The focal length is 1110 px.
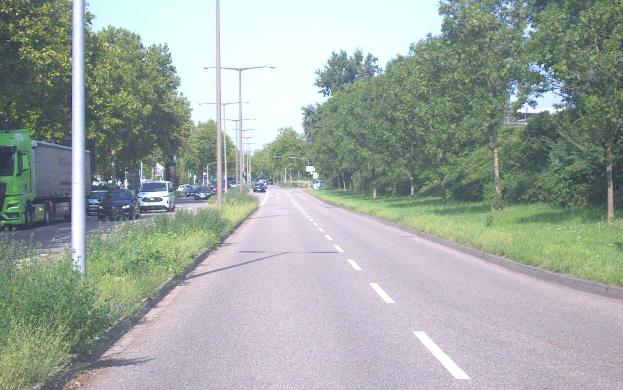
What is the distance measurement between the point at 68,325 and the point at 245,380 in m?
1.57

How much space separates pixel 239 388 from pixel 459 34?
124 feet

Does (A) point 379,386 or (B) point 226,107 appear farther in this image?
(B) point 226,107

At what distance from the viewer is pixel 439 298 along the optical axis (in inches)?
655

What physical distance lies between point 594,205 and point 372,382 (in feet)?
104

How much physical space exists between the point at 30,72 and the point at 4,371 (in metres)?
37.3

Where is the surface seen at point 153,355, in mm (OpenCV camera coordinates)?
(-1480, 1547, 10562)

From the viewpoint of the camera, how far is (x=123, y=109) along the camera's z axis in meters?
72.0

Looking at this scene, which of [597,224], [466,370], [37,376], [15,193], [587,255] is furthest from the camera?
[15,193]

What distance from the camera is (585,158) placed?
1621 inches

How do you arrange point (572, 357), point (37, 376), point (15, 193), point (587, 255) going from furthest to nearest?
point (15, 193) > point (587, 255) > point (572, 357) > point (37, 376)

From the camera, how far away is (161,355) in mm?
10591

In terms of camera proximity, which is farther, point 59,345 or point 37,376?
point 59,345

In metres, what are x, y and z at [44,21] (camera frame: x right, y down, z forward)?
(-10.23, -6.48, 42.94)

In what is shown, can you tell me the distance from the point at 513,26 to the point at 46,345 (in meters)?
38.1

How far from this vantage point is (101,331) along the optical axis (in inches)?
353

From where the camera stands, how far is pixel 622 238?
1006 inches

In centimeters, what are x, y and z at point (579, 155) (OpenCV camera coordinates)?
(1120, -146, 4612)

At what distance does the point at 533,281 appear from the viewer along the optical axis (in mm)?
20015

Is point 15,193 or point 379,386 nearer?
point 379,386

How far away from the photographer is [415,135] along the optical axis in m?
58.8

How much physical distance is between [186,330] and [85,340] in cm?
360

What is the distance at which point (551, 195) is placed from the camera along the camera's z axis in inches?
1910
